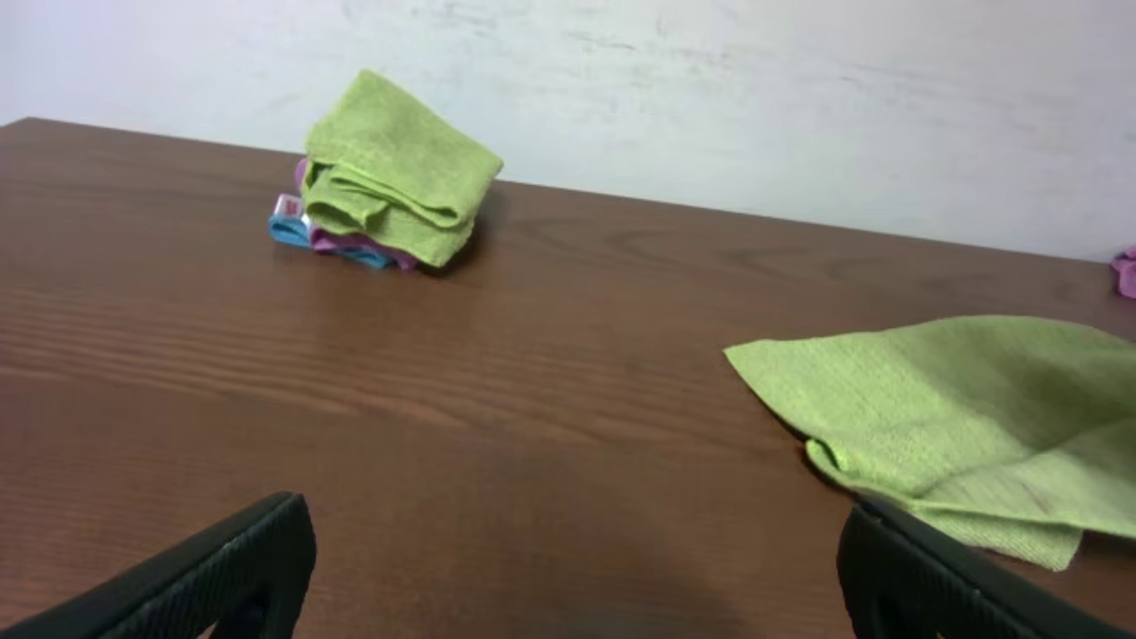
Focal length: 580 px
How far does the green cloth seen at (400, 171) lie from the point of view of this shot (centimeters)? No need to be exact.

Around 41cm.

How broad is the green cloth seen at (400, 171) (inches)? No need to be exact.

5in, roughly.

